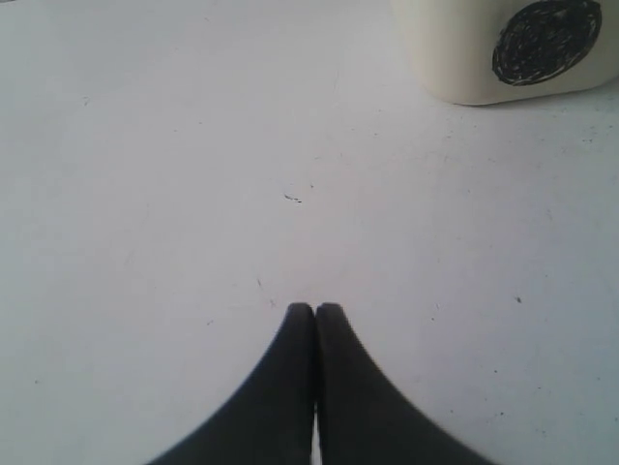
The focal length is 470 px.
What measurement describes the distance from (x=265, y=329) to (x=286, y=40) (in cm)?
32.4

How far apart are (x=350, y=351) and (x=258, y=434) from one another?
30 millimetres

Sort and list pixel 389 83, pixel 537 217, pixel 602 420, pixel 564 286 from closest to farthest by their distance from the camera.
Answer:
pixel 602 420 → pixel 564 286 → pixel 537 217 → pixel 389 83

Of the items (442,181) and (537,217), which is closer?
(537,217)

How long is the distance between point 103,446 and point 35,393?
5.4cm

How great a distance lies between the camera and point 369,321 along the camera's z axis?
25.5 centimetres

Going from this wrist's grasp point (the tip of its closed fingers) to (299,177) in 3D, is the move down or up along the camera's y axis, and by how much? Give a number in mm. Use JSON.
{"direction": "up", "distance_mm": 56}

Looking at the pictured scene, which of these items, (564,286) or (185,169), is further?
(185,169)

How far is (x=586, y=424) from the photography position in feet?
0.679

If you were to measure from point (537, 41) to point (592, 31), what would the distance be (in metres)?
0.035

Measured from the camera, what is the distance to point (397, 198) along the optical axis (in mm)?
315

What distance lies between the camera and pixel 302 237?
30.3 cm

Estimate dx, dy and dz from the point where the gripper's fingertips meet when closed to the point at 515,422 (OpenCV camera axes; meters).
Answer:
(0.089, 0.061, 0.092)

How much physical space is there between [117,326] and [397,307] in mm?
159

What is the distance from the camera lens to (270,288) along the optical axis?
0.279 m

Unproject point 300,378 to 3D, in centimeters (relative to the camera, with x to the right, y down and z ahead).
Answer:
(-0.1, 2.9, 8.3)

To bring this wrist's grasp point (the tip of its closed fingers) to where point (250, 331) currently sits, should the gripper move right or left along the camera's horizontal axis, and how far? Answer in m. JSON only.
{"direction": "left", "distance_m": 0.034}

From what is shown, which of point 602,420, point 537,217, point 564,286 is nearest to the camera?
point 602,420

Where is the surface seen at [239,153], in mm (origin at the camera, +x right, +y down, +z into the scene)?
(-54, -45, 371)

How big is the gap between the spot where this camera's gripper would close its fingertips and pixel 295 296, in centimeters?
15.4

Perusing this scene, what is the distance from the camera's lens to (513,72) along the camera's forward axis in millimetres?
333

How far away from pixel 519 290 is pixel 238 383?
156 mm

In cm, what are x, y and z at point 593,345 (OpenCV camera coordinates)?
(13.6, 6.4, 23.0)

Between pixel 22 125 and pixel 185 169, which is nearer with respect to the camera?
pixel 185 169

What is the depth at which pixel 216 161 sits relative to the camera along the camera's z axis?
14.50 inches

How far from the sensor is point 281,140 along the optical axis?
373mm

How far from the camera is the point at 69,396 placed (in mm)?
250
